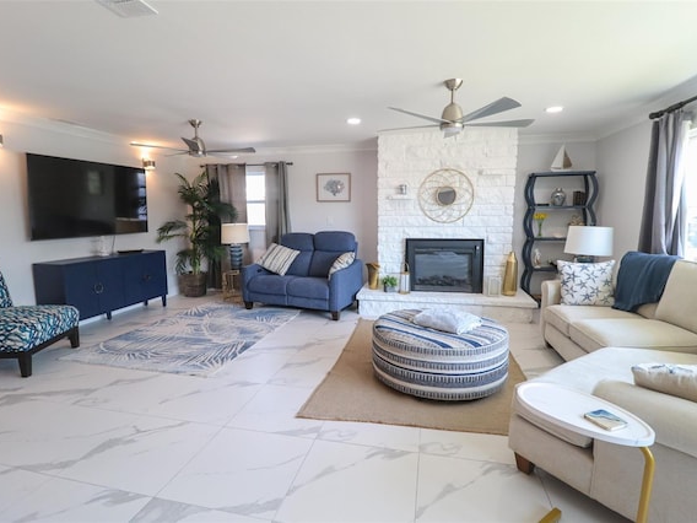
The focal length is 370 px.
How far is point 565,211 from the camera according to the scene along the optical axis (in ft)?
16.4

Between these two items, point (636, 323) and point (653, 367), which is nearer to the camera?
point (653, 367)

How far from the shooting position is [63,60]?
244 cm

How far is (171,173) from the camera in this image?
576 cm

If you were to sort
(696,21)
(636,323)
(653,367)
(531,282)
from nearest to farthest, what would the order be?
1. (653,367)
2. (696,21)
3. (636,323)
4. (531,282)

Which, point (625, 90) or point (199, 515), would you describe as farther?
point (625, 90)

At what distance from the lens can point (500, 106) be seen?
2.60m

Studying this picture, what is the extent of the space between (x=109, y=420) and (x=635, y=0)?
3728 mm

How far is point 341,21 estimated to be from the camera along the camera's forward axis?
1.97m

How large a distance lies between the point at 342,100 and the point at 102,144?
334cm

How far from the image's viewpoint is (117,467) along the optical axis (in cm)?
188

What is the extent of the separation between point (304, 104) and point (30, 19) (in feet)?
6.53

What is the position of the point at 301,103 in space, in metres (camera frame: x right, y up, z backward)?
(-0.44, 1.46, -3.41)

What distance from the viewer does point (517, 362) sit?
126 inches

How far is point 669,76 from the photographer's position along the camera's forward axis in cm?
285

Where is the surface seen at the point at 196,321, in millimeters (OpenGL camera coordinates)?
(-1831, -718, -4438)

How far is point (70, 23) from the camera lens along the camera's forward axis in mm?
1976

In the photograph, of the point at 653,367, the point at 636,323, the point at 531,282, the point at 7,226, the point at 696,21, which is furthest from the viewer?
the point at 531,282

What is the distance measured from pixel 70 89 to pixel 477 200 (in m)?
4.21

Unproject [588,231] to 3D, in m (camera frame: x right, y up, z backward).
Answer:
(2.30, 0.29, -3.57)

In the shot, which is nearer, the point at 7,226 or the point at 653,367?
the point at 653,367

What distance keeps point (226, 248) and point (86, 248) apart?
6.06 feet

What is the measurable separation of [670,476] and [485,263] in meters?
3.42
